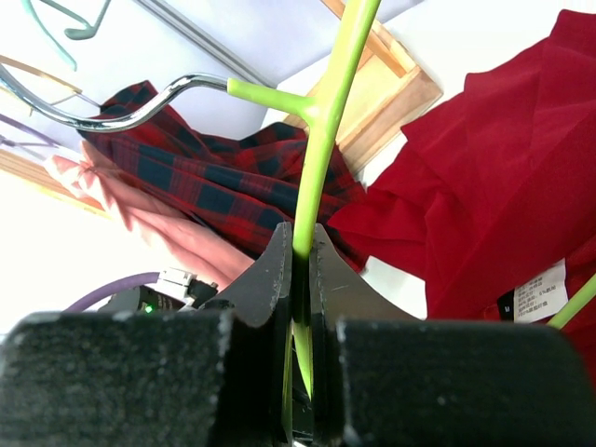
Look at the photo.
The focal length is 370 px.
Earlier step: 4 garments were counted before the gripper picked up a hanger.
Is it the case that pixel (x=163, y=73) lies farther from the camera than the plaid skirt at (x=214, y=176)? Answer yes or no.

yes

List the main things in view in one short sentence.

There is a black gripper, a green hanger with a metal hook, plaid, pink and red fabrics, and a wooden frame.

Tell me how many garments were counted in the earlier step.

4 garments

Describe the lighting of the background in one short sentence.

The background is brightly lit, with the white surface at the left washed out.

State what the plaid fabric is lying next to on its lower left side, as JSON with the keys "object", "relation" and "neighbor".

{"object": "plaid fabric", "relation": "next to", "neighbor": "pink fabric"}

